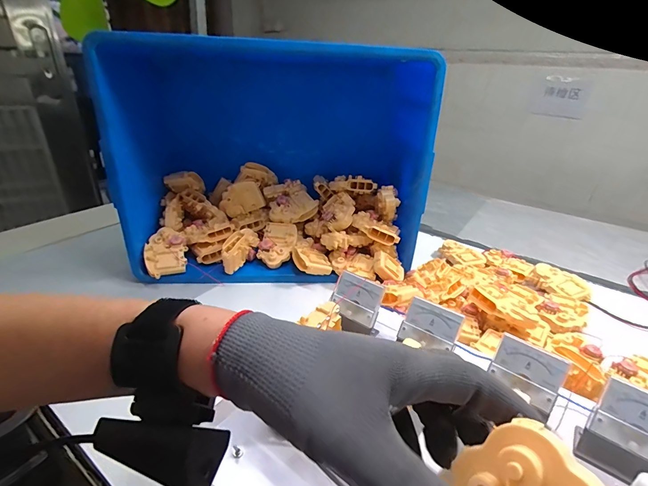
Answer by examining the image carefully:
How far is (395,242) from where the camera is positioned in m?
0.645

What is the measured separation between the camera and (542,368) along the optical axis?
0.347 m

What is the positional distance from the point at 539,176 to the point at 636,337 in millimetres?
1827

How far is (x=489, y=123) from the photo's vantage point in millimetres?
2260

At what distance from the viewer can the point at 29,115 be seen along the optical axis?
119.4cm

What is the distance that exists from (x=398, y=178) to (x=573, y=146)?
1.853 metres

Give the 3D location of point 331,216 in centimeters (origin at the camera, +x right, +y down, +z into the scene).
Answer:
(1.4, -5.1, 67.7)

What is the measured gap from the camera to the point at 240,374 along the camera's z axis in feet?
0.540

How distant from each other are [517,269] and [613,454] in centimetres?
43.3

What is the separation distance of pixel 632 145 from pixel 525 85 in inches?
24.93

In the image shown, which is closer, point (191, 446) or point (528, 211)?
point (191, 446)

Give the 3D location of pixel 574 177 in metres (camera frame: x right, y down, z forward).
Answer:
(1.443, -0.375, 2.004)

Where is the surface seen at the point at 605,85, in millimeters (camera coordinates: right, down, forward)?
(1433, -801, 1773)

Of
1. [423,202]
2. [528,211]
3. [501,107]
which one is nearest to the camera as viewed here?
[423,202]

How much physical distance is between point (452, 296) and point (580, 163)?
6.309ft

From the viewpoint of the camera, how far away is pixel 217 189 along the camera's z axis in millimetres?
753

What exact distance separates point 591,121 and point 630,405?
2095mm

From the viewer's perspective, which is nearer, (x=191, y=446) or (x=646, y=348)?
(x=191, y=446)

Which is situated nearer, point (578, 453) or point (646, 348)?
point (578, 453)

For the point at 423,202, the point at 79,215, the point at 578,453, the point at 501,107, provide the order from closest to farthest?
the point at 578,453
the point at 423,202
the point at 79,215
the point at 501,107

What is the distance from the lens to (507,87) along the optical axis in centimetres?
209.5

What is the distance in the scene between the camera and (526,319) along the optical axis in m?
0.523

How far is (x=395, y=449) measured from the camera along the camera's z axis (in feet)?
0.476
